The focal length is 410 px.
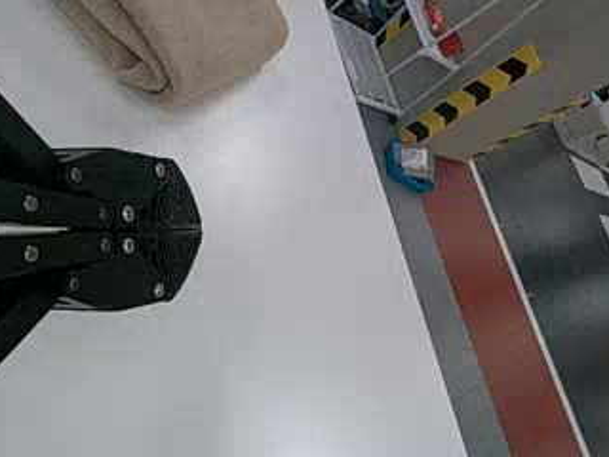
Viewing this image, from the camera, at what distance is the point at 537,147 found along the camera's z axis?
14.959ft

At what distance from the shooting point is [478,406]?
6.045 ft

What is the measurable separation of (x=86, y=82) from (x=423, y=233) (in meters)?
1.980

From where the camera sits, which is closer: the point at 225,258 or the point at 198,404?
the point at 198,404

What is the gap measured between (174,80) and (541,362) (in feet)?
9.275

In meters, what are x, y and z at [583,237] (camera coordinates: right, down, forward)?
(3.157, 0.098, 4.401)

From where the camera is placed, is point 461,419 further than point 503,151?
No

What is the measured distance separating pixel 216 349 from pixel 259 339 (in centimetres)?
3.5

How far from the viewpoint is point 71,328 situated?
0.241 m

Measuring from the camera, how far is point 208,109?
370mm

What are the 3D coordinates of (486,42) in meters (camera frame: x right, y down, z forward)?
(0.851, -0.869, 1.854)

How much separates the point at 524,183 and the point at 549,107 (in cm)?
153.0

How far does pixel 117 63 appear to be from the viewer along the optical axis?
0.311 m

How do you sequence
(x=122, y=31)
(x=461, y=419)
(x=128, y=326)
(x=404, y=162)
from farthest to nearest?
(x=404, y=162), (x=461, y=419), (x=122, y=31), (x=128, y=326)

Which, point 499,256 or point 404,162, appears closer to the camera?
point 404,162

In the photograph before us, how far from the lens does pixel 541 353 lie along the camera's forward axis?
2.512 m

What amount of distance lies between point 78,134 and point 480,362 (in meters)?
2.132

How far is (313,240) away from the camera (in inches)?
15.20

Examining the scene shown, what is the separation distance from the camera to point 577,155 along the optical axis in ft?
20.164

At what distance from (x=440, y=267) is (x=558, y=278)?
6.177ft

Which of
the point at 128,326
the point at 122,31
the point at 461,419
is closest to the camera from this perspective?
the point at 128,326

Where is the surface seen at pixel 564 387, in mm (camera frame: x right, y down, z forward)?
(1691, 1037, 2540)

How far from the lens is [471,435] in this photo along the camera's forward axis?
5.677 feet
